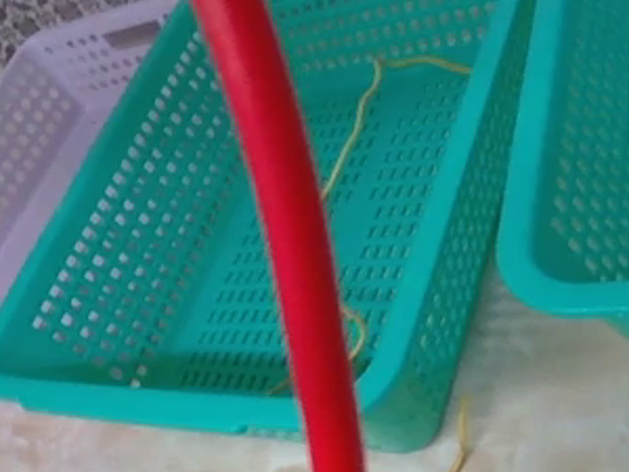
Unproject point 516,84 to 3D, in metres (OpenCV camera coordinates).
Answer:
(0.099, -0.073, 0.411)

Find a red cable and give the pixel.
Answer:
(261, 156)

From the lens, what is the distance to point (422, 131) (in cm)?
53.4

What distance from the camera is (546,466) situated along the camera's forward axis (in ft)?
1.156

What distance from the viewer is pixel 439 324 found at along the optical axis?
36.9 centimetres

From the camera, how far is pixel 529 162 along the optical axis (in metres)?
0.323

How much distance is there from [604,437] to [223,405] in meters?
0.165

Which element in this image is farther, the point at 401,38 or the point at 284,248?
the point at 401,38

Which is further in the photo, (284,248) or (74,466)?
(74,466)

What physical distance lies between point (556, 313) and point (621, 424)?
0.339ft

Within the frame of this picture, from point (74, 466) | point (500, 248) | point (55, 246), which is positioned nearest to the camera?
point (500, 248)

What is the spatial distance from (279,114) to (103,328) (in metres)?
0.466

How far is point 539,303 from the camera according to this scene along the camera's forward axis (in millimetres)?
281

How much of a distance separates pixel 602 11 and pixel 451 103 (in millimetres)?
135

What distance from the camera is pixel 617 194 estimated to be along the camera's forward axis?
0.374 meters

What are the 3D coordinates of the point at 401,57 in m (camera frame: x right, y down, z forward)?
(0.060, -0.120, 0.580)

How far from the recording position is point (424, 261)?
320mm

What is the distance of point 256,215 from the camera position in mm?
563
